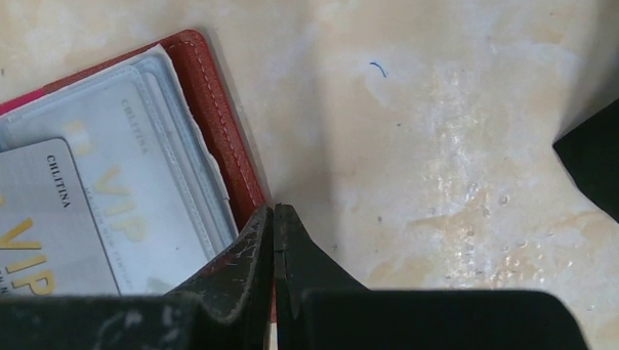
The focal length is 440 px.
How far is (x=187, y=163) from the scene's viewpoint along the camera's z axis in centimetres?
14.5

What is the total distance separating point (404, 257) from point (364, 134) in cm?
4.5

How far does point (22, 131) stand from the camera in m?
0.143

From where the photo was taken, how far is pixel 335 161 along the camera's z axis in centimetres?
14.9

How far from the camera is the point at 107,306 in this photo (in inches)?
1.29

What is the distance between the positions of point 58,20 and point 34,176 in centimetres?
5.3

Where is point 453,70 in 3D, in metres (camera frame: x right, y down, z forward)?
(0.045, -0.033, 0.140)

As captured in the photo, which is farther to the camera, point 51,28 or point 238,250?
point 51,28

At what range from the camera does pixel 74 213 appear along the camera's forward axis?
14.7 centimetres

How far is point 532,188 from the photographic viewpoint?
147mm

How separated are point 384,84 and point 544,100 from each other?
0.050 m

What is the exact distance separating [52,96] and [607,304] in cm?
19.8

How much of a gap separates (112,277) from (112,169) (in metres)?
0.039

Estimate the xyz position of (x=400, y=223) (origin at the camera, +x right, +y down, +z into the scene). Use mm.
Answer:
(30, 16, 153)

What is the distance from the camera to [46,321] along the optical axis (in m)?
0.032

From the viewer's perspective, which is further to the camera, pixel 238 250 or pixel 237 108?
pixel 237 108

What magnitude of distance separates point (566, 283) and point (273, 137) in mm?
110

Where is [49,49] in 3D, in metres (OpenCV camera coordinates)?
(-0.089, -0.043, 0.145)

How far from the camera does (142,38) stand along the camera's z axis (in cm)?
14.3

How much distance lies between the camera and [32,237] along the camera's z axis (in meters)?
0.147
